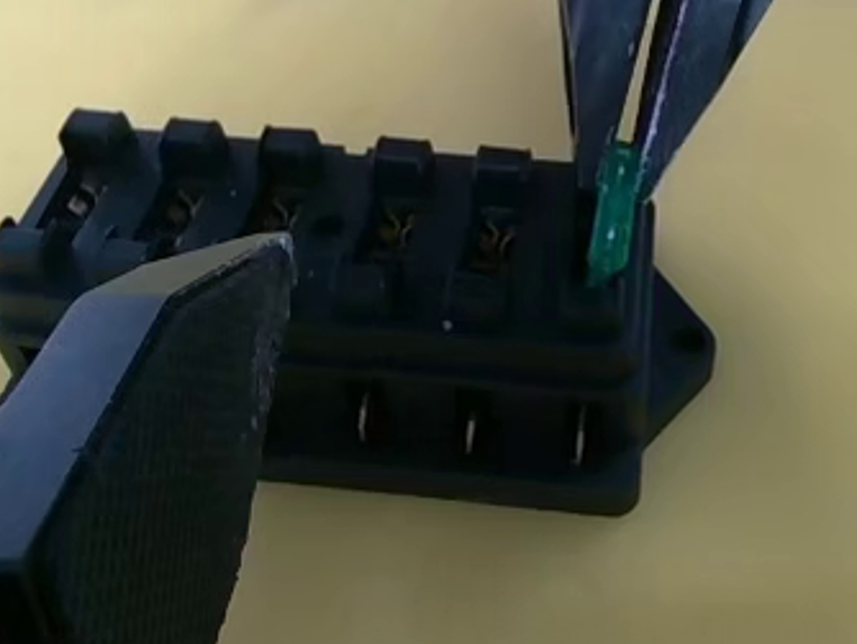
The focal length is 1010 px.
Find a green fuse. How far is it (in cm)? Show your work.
Position in the image: (619, 173)
Opposite edges: (605, 282), (624, 145)
Size in pixels = √((624 − 605)² + (282 − 145)²) = 138 px
Real size ≈ 1.9 cm
Depth = focal length × real size ÷ size in pixels = 1010 × 1.9 ÷ 138 = 13.9 cm
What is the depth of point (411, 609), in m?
0.13
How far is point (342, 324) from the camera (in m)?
0.13
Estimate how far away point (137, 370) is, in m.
0.07
